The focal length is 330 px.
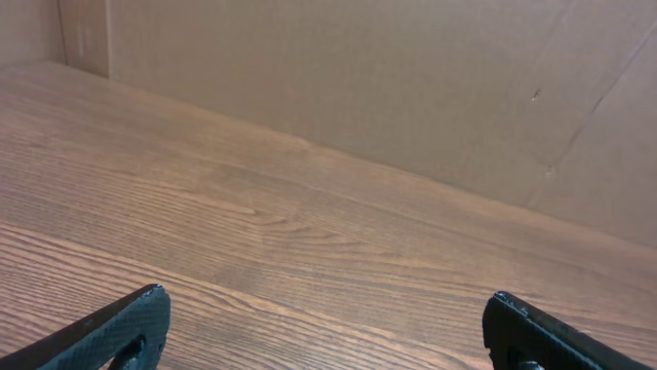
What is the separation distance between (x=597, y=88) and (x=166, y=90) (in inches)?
28.76

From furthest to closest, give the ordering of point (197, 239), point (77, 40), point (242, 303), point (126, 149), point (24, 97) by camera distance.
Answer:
1. point (77, 40)
2. point (24, 97)
3. point (126, 149)
4. point (197, 239)
5. point (242, 303)

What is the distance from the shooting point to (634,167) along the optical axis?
581 mm

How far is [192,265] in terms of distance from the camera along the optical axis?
30.5 centimetres

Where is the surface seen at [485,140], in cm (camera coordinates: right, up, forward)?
(27.4, 8.0, 58.6)

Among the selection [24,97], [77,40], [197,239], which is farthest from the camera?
[77,40]

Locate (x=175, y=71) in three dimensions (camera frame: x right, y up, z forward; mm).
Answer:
(-274, 202, 586)

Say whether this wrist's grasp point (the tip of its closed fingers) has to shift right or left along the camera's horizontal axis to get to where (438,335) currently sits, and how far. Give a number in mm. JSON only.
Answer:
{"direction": "right", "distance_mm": 105}

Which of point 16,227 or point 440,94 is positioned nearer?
point 16,227

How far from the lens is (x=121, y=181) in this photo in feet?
1.23

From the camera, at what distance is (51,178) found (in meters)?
0.35

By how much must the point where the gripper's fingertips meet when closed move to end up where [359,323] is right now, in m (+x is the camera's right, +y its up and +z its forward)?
(0.028, -0.092, 0.208)

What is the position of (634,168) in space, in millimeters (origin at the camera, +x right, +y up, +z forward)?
(538, 31, 582)

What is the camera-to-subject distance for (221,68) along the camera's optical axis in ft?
1.89

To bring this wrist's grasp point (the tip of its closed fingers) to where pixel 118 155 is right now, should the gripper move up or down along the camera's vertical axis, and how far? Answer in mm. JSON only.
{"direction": "up", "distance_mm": 71}

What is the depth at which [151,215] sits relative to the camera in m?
0.34

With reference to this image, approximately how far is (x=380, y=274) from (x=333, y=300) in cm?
7.3

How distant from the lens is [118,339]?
0.07 m

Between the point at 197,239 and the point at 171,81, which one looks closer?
the point at 197,239

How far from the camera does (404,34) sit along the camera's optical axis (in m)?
0.52

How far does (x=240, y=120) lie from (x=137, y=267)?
0.38 meters

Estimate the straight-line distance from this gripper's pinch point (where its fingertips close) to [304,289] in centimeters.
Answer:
23.3

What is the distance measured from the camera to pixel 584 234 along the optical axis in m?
0.61

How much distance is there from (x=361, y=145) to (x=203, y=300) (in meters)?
0.41

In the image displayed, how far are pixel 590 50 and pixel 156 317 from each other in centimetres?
65.2

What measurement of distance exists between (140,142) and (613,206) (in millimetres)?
817
